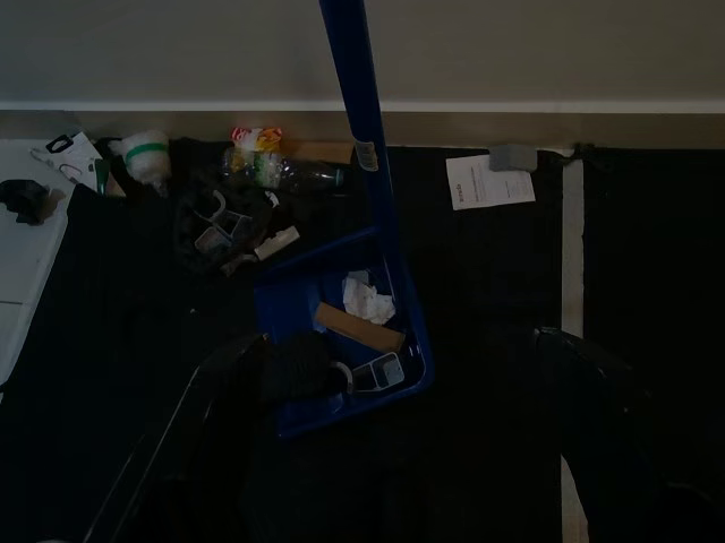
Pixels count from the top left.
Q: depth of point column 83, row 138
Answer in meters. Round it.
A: 0.88 m
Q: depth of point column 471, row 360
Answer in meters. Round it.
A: 0.66 m
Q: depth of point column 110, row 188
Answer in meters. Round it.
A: 0.82 m
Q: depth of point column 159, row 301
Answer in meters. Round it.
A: 0.77 m
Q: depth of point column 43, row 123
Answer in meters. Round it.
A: 0.87 m
